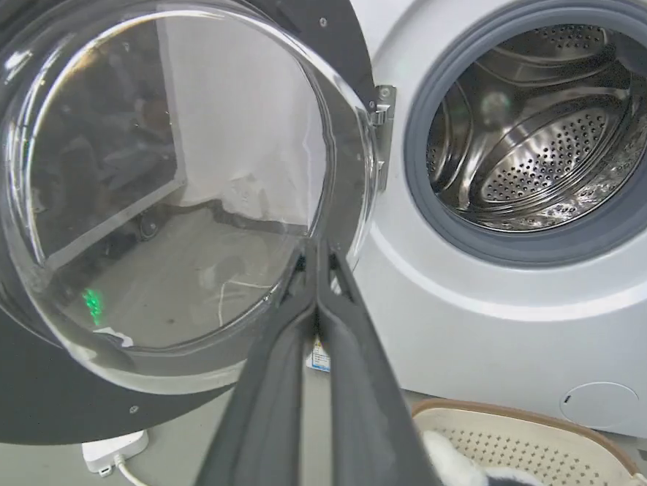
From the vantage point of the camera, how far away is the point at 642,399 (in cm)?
53.7

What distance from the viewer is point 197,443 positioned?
600mm

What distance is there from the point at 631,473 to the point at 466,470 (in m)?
0.197

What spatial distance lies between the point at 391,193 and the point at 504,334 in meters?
0.279

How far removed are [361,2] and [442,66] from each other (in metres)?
0.118

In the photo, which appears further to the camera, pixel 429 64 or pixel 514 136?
pixel 514 136

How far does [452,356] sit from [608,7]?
503mm

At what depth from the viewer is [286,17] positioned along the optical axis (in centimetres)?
27.7

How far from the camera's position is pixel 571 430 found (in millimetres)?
467

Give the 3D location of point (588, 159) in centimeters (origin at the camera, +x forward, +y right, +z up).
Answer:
(69.0, 53.1, 16.6)

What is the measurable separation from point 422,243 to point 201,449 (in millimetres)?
487

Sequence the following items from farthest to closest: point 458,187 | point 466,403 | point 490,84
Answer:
1. point 458,187
2. point 490,84
3. point 466,403

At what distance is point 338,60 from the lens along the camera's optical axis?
330mm

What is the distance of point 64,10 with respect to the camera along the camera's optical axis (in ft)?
0.657

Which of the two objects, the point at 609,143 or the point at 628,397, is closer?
the point at 628,397

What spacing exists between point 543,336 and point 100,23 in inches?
24.50

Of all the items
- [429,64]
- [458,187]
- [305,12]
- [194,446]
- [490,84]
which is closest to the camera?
[305,12]

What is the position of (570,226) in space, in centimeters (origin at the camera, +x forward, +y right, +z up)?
(48.9, 34.6, 2.3)

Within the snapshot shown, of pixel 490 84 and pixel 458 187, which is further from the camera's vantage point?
pixel 458 187

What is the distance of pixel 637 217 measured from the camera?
1.415 ft

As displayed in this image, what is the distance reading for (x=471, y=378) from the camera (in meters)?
0.602

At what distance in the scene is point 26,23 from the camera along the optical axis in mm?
193

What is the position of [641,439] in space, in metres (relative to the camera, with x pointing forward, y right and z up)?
(0.600, 0.556, -0.345)
